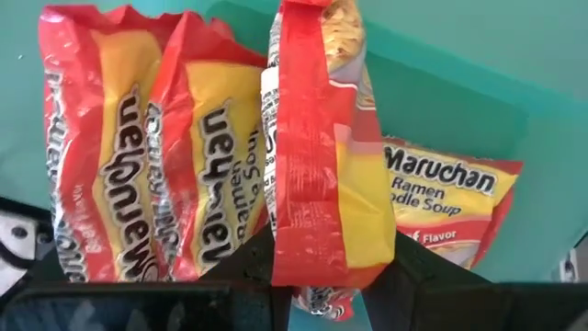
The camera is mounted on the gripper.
- offset from gripper axis to the red-and-yellow crinkly plastic noodle packet at (322, 165): 0.004 m to the left and 0.032 m up
